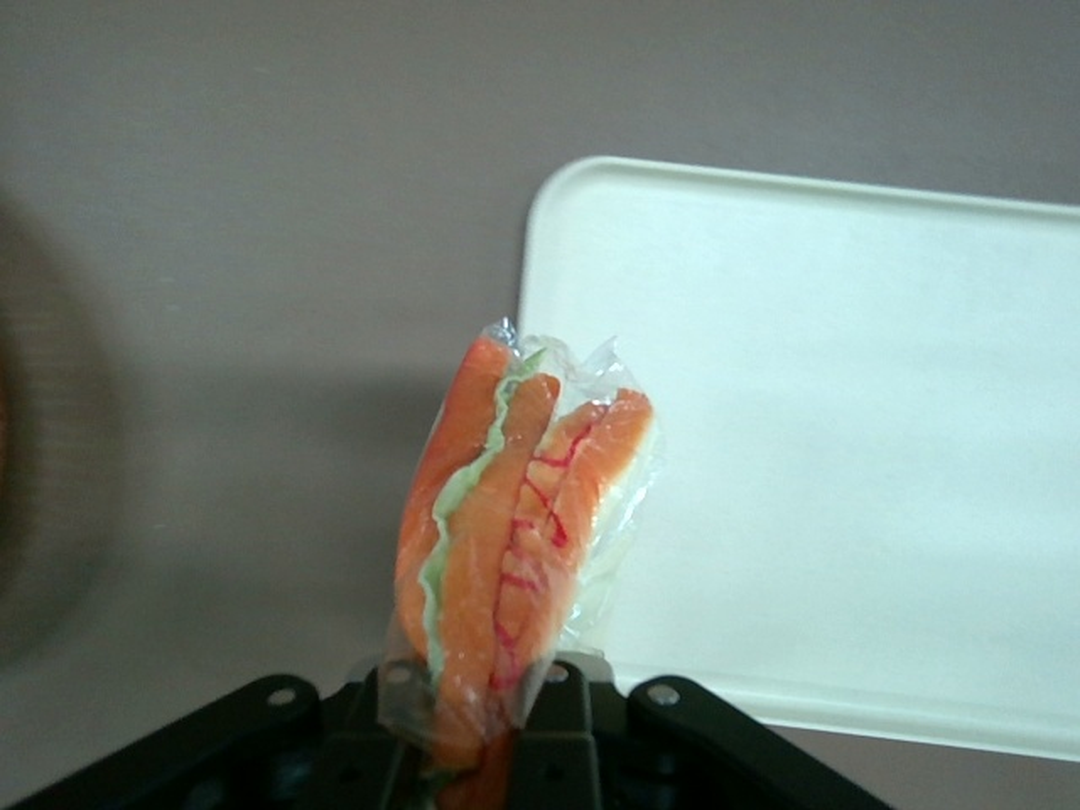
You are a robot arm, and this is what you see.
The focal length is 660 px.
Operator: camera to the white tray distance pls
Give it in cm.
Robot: about 32.1 cm
